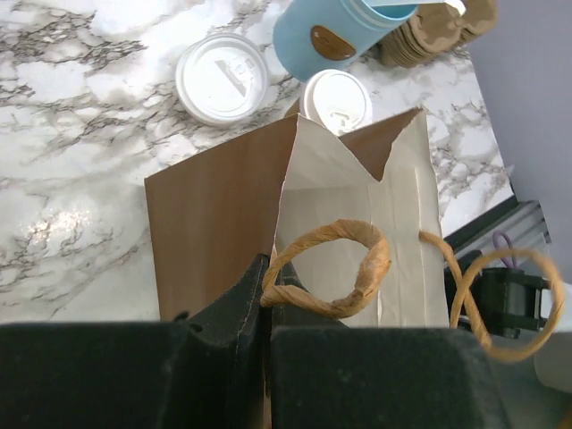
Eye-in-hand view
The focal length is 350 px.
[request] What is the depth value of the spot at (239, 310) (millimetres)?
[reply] 86 mm
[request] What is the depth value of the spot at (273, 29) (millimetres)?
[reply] 460 mm
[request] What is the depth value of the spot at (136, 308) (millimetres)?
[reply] 366 mm
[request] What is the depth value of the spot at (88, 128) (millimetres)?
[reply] 357 mm
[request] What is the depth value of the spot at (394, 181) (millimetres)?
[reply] 204 mm
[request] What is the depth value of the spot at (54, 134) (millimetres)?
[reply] 344 mm
